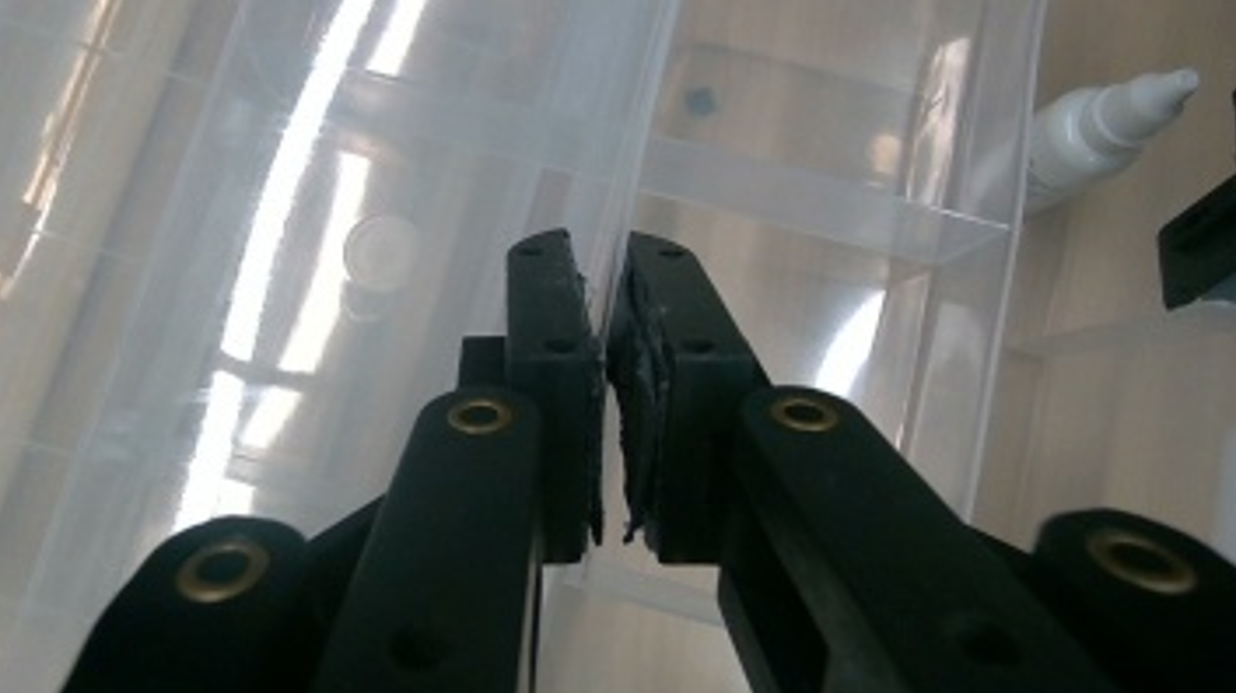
1. Please work out how wide the small white dropper bottle is. Report lengths in inches.
1.1 inches.
